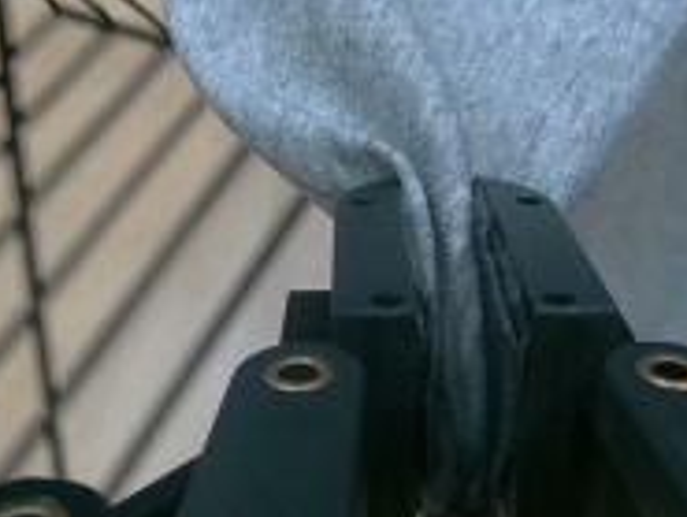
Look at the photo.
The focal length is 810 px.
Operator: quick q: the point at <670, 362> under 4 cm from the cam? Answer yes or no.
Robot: No
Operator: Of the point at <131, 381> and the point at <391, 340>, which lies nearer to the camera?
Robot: Should be the point at <391, 340>.
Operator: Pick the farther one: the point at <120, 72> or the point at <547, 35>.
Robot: The point at <120, 72> is further.
